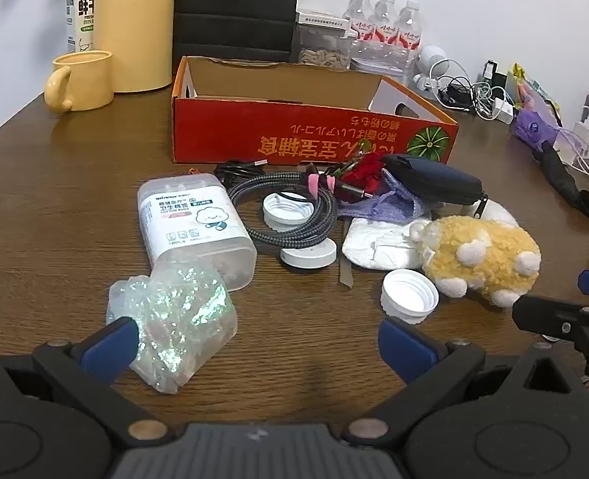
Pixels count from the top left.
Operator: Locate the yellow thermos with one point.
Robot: (136, 6)
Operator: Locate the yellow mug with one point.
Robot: (81, 82)
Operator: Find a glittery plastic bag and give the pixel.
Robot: (174, 324)
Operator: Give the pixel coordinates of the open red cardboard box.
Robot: (313, 138)
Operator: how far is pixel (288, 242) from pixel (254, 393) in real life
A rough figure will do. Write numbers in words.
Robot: One hundred eleven millimetres
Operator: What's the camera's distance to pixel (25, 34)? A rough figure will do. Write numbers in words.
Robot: Six hundred nineteen millimetres
